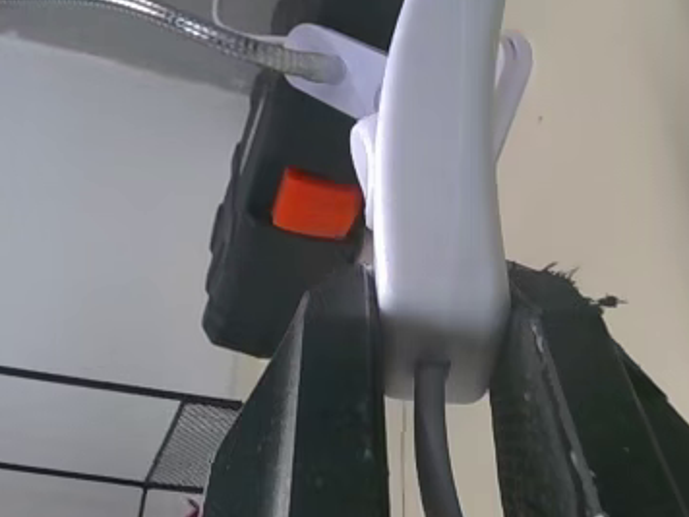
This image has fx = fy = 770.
Give the depth of the switch at (440,167) relative to the camera. I need it in cm. Answer: 9.0 centimeters
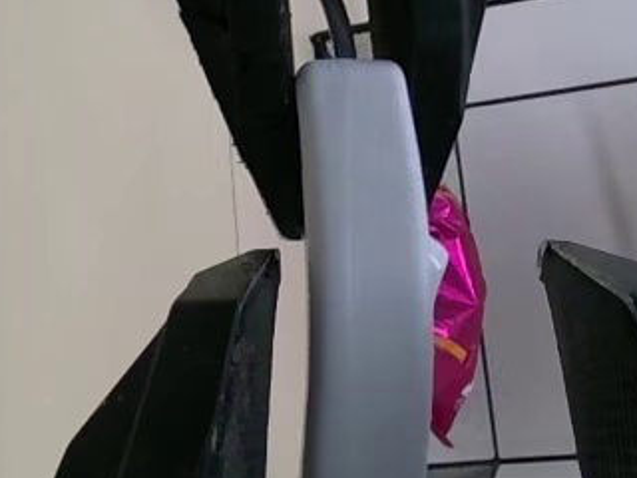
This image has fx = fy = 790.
Give the depth of the switch at (365,301) relative to the camera. I need it in cm. Answer: 8.4 centimeters
